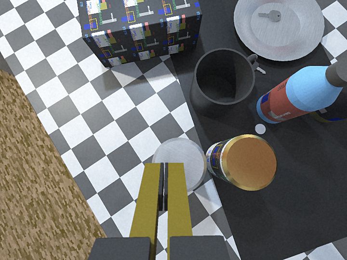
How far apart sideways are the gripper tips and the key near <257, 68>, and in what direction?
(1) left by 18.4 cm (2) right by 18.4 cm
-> 2
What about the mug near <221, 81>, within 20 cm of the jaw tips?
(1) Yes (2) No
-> 2
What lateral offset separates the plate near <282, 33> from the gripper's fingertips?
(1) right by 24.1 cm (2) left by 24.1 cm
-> 1
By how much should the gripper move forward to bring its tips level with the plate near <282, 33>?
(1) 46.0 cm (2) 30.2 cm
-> 2
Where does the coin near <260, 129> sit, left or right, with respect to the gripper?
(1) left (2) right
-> 2
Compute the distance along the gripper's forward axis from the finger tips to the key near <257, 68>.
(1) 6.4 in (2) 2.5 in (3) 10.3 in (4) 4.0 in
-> 3
